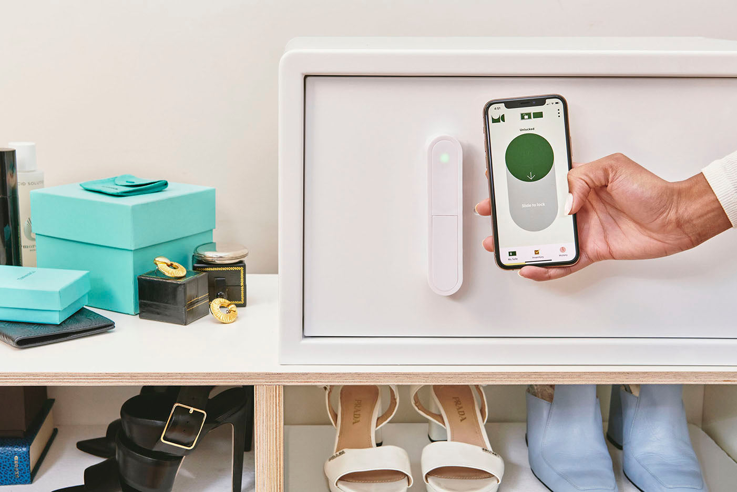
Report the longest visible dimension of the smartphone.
My estimate is 13.6 cm.

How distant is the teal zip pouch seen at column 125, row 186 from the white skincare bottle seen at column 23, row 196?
About 11.3 cm.

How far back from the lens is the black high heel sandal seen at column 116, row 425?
94.9 cm.

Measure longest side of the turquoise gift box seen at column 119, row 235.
around 16.5 cm

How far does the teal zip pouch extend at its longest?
8.4 cm.

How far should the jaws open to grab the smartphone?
roughly 6.2 cm

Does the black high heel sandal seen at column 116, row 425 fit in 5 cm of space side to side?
No

